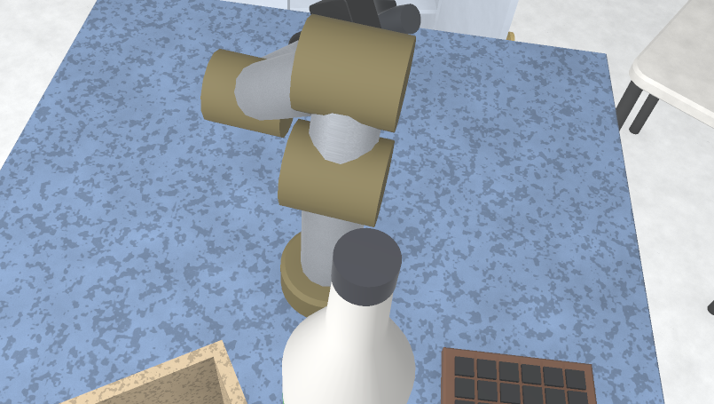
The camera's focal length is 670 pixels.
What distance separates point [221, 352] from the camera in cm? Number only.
45.0
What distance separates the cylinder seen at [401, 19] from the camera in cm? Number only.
69.9
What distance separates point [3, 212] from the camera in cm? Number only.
64.4
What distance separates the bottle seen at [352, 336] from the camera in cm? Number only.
32.0
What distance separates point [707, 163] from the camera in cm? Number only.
175.7
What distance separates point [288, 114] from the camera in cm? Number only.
52.8
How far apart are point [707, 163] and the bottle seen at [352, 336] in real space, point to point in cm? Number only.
171.3
